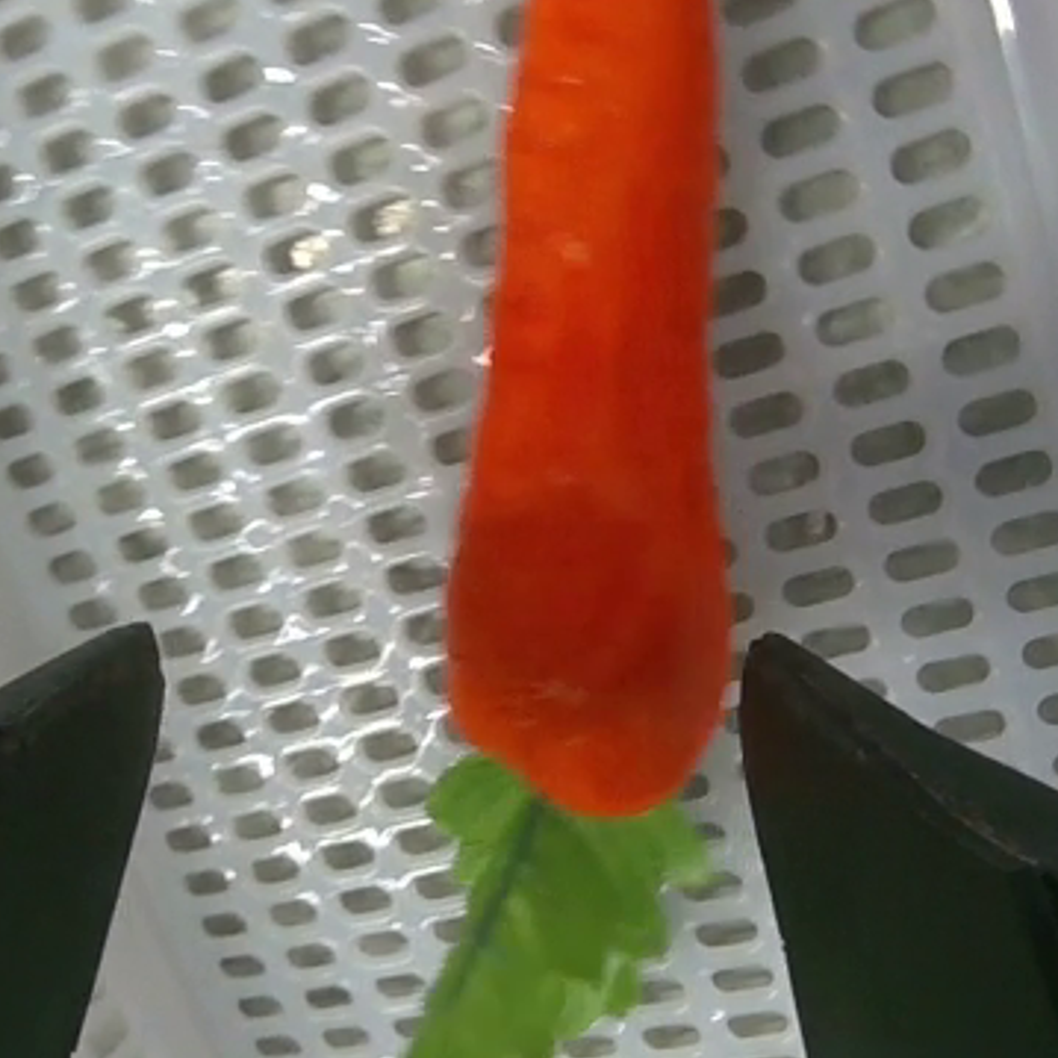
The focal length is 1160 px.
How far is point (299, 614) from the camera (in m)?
0.20
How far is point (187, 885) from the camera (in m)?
0.23
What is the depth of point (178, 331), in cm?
19.6
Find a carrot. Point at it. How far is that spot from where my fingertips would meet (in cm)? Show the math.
Where the fingertips would meet: at (440, 659), depth: about 14.9 cm
Carrot: at (590, 408), depth: about 14.6 cm
Ahead = object depth - fingertip depth = 14.6 - 14.9 = -0.3 cm
Right of the fingertips: about 1.9 cm
Down from the fingertips: about -3.2 cm
Total distance = sqrt(ahead^2 + right^2 + down^2) = sqrt((-0.3)^2 + 1.9^2 + (-3.2)^2) = 3.7 cm
